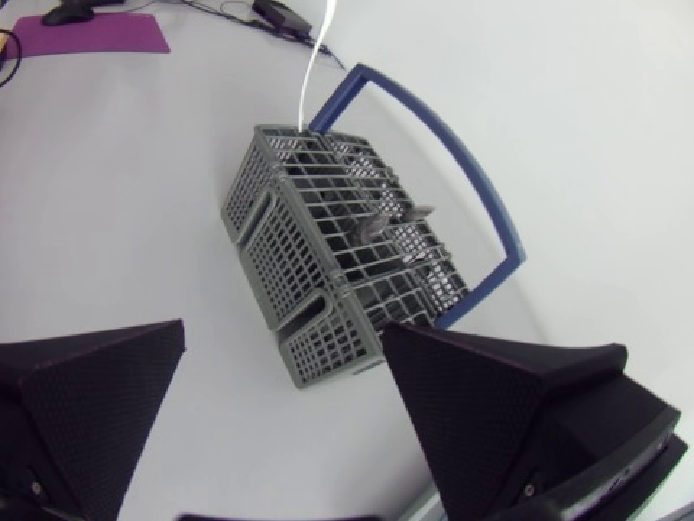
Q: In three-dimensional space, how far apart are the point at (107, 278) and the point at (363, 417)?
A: 277 mm
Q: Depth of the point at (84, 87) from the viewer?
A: 311 mm
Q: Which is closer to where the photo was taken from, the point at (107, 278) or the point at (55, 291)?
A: The point at (55, 291)
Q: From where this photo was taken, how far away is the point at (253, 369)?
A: 271 mm
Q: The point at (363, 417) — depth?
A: 306 mm
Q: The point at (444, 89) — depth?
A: 722 mm
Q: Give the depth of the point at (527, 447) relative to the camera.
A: 49 mm
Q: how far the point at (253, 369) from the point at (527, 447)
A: 258 mm
